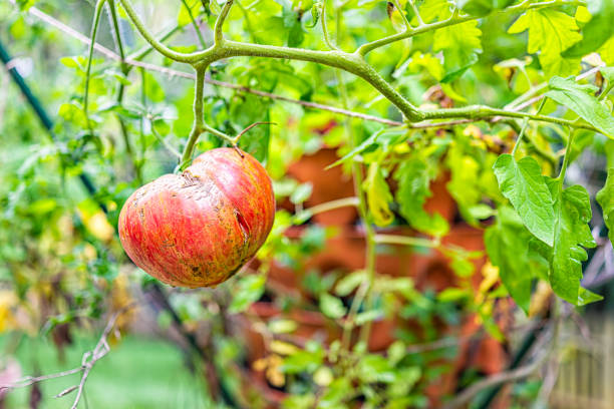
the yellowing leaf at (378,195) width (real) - 1.8 cm
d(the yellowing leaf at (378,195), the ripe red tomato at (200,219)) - 19.1 cm
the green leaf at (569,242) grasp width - 3.2 cm
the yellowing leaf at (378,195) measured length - 4.9 cm
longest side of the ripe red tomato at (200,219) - 9.4 cm
